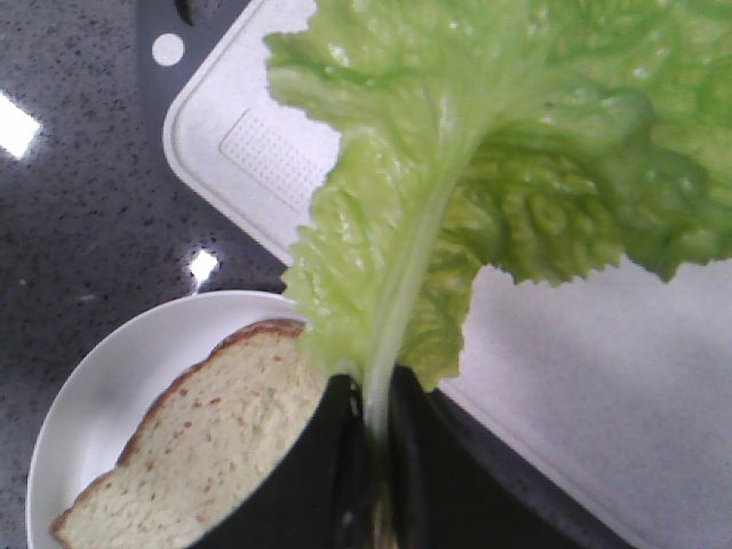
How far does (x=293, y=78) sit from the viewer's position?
0.131 metres

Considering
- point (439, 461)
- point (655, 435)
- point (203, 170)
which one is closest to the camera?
point (439, 461)

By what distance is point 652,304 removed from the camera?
0.221m

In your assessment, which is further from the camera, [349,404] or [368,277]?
[368,277]

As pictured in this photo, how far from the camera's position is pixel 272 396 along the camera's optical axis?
0.738 ft

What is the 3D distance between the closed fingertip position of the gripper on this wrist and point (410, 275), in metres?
0.030

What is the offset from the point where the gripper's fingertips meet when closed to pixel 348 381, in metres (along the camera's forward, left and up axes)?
(-0.009, 0.006, 0.009)

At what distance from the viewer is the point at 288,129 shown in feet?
0.827

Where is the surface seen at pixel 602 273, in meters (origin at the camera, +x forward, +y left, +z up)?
(0.225, -0.095, -0.005)

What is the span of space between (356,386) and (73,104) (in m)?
0.239

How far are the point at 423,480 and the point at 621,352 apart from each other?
17.4cm

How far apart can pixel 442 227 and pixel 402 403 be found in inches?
1.58

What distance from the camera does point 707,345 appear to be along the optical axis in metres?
0.217

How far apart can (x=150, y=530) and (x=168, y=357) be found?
6.8cm

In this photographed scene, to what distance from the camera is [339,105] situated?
0.131 meters

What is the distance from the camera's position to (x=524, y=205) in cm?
12.9

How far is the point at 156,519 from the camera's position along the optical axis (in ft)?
0.726

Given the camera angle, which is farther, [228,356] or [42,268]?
[42,268]

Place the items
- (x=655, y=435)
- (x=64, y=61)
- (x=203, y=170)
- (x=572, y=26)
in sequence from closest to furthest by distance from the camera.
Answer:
(x=572, y=26) → (x=655, y=435) → (x=203, y=170) → (x=64, y=61)

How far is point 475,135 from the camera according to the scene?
119 mm

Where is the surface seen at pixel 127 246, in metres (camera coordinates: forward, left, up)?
(0.264, 0.110, 0.007)

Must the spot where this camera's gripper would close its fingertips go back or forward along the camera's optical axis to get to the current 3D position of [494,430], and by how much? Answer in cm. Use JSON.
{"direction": "forward", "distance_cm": 10.8}

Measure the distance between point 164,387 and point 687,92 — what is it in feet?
0.724

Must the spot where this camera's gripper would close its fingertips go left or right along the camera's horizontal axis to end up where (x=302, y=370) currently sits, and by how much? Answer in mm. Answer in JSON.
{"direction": "left", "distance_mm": 27}

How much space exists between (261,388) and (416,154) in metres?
0.138

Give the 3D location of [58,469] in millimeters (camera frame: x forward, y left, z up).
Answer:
(247, 132, -90)
